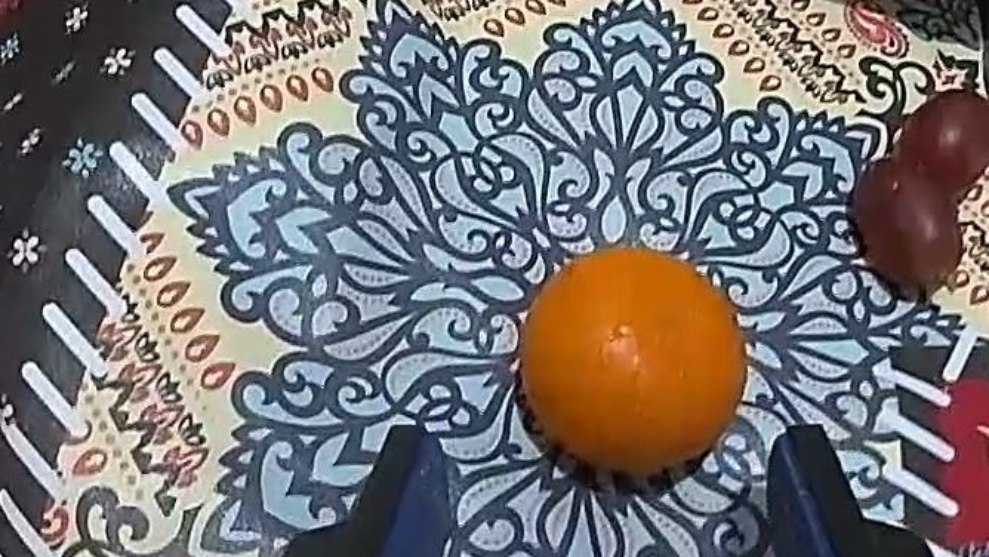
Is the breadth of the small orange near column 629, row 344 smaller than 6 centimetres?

yes

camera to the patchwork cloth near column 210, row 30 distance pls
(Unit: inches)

I'd say 5.9 inches.

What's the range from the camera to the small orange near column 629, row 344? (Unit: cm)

Looks like 12.2 centimetres.

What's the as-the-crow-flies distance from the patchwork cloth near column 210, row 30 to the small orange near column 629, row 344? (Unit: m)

Best guess: 0.094 metres.

